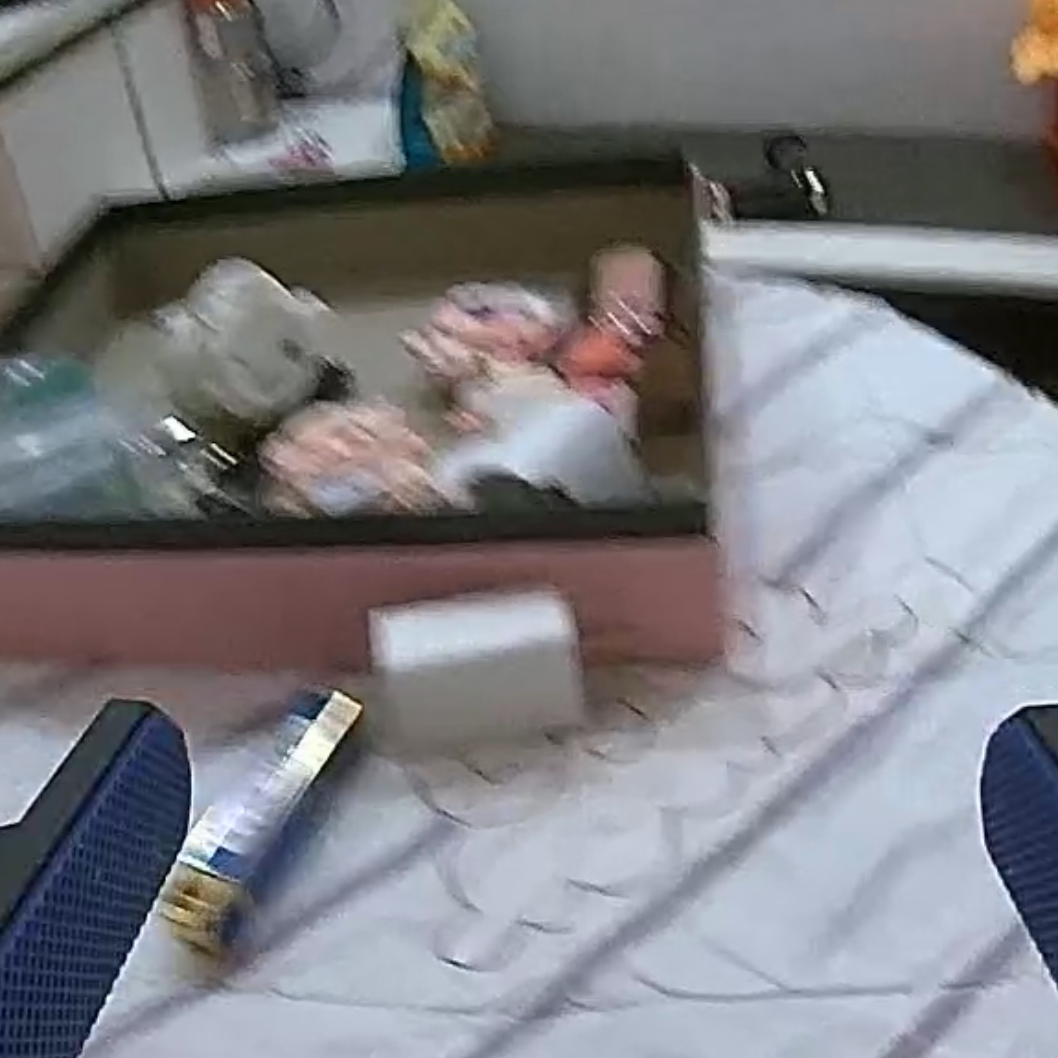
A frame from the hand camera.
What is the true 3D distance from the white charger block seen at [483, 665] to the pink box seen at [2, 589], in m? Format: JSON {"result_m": 0.160}
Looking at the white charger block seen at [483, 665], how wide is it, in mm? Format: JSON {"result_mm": 53}
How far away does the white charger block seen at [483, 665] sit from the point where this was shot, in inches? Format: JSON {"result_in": 11.0}
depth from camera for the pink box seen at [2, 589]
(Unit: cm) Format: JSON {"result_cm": 31.9}
